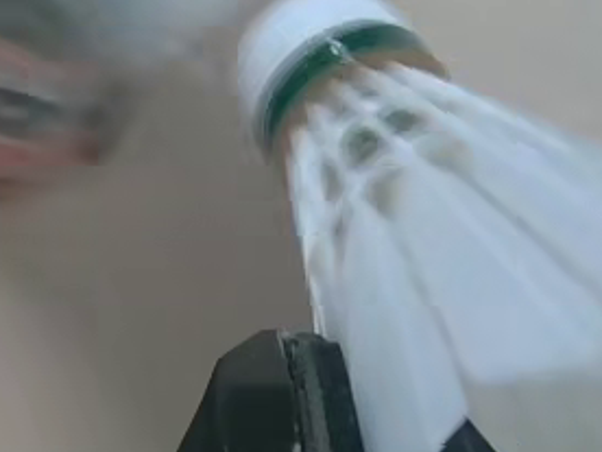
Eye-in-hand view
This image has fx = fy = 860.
<question>How much more distant from the viewpoint is the spot at (356, 112) than the spot at (306, 450)? No need to be exact.</question>
<answer>around 48 mm</answer>
<question>The spot at (402, 422) and the spot at (286, 433): distance? No need to be exact.</question>
<answer>around 10 mm</answer>
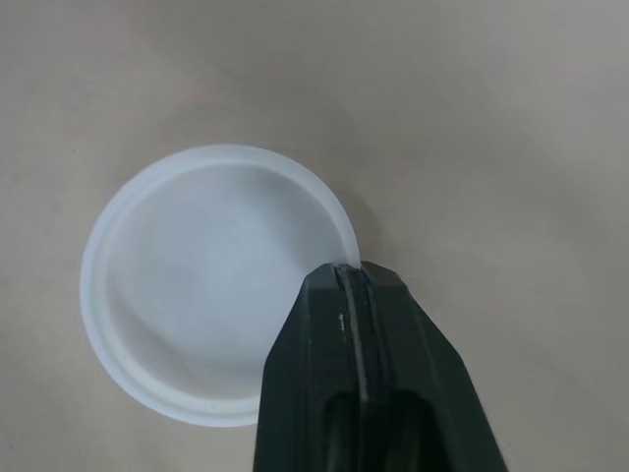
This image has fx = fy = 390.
<question>The white round lid located at (196, 324) and the spot at (254, 150): distance? No need to be exact.</question>
<answer>around 49 mm</answer>
